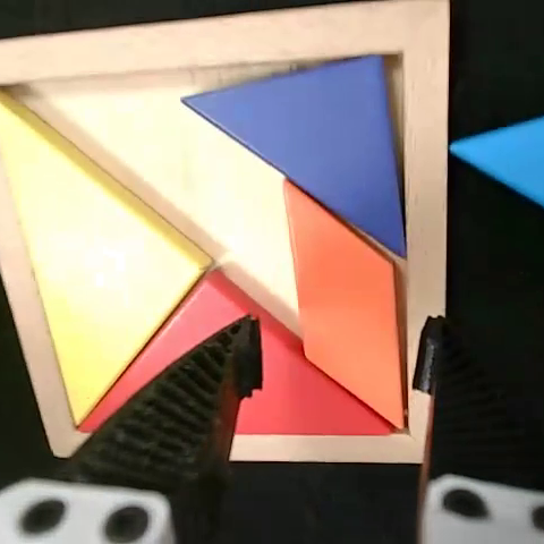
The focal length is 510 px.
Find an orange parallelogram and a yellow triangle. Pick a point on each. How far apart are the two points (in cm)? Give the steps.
Orange parallelogram: pixel (347, 295), depth ≈ 13.8 cm
Yellow triangle: pixel (92, 261), depth ≈ 14.6 cm
Difference in the image plane ≈ 7.2 cm
Depth difference = 14.6 − 13.8 = 0.8 cm
Total distance = √(difference in the image plane² + depth difference²) = √(7.2² + 0.8²) = 7.2 cm
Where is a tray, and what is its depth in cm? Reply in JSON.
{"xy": [194, 40], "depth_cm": 12.2}
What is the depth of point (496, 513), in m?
0.073
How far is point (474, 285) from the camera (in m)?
0.138
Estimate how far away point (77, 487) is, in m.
0.078
